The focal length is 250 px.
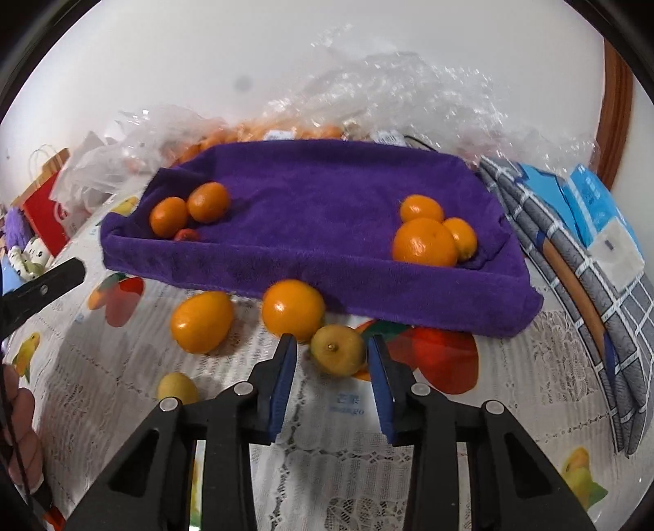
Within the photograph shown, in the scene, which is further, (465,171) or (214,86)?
(214,86)

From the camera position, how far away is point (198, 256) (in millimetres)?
143

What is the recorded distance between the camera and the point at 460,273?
125mm

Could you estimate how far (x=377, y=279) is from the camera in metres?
0.13

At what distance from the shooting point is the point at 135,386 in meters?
0.11

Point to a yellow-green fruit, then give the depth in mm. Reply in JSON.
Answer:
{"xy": [338, 349], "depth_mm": 109}

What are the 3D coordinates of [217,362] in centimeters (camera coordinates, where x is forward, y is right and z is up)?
(12.9, -6.7, -4.9)

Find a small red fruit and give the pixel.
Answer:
(186,235)

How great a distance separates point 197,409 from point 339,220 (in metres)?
0.18

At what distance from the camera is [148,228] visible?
19.0cm

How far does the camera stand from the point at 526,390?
10.8 centimetres

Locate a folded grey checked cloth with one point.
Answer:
(572, 253)

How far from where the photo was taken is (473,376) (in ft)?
0.39

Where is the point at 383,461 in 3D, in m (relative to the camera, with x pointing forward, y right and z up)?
(0.094, 0.025, -0.087)

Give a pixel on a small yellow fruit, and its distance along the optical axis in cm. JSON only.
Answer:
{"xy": [177, 388], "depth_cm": 10.0}

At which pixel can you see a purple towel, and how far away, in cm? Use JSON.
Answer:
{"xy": [327, 196], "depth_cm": 23.6}

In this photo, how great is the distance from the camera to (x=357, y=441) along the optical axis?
0.335 ft

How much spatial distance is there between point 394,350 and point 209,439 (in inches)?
4.26

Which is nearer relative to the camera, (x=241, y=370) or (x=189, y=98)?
(x=241, y=370)

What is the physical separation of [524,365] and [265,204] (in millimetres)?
252

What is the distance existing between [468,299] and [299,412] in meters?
0.11

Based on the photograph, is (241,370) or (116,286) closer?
(241,370)
